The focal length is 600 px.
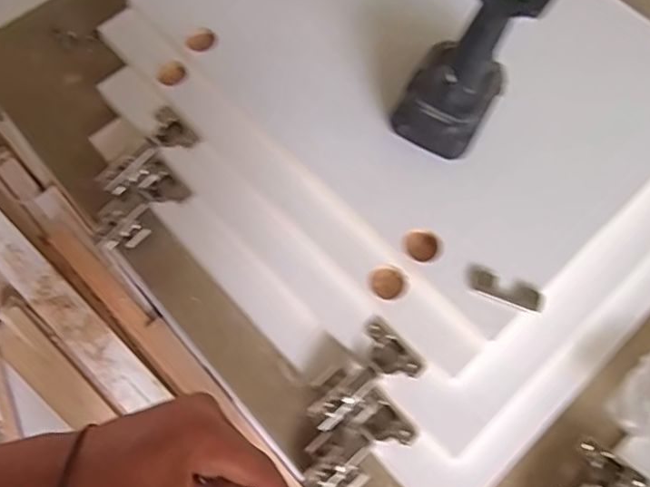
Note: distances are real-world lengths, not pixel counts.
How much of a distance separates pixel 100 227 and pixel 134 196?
0.161 ft

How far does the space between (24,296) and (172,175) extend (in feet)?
2.832

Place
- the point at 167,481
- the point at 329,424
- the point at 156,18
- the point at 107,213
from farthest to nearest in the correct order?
the point at 156,18 → the point at 107,213 → the point at 329,424 → the point at 167,481

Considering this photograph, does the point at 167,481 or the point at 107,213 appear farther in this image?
the point at 107,213

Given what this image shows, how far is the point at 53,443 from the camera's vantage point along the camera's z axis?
1.015ft

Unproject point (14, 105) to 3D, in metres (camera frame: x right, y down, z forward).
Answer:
(-0.386, -0.173, 0.705)

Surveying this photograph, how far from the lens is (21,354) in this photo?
1.274 m

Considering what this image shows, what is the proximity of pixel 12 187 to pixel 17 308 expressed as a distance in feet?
1.048

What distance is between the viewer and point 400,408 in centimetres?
56.5

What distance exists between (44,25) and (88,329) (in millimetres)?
764

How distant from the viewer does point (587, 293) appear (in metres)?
0.617

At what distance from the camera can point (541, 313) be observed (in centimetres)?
57.3

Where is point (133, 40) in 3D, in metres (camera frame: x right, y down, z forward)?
(-0.224, -0.238, 0.681)

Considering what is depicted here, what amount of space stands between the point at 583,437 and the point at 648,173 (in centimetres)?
26.3

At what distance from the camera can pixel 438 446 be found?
55.5 cm

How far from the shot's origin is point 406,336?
22.78 inches

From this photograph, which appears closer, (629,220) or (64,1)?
(629,220)

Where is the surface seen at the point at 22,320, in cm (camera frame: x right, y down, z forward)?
(-68.7, 17.6, 128.4)

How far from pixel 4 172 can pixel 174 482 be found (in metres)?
1.368

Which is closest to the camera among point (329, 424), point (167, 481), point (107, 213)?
point (167, 481)

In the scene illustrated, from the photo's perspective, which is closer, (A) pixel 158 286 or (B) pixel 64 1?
(A) pixel 158 286

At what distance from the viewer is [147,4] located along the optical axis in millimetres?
673

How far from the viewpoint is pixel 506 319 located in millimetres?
566
